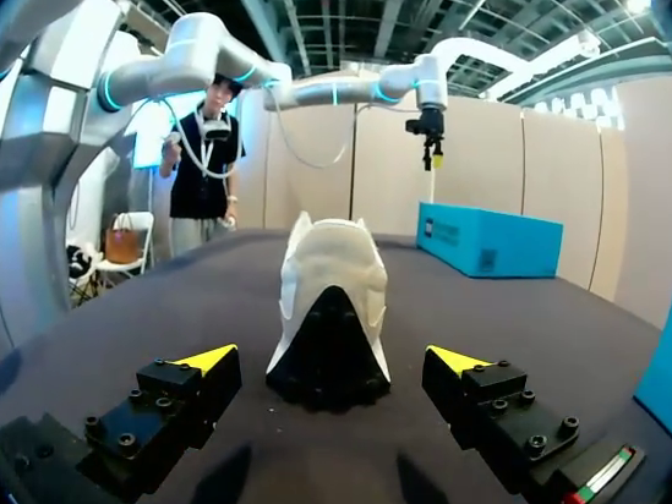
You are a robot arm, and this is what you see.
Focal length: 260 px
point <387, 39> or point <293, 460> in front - point <293, 460>
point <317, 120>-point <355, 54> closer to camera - point <317, 120>
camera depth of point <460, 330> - 0.26 m
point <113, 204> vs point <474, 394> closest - point <474, 394>
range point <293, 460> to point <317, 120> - 1.94 m
